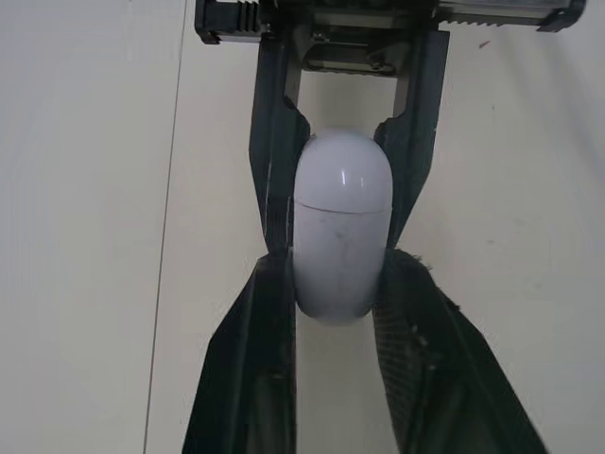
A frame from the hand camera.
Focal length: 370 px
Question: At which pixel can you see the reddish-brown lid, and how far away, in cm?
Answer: This image doesn't seem to have a reddish-brown lid in it.

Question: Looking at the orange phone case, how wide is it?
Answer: This image doesn't seem to have an orange phone case in it.

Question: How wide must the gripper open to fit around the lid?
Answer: 2.0 centimetres

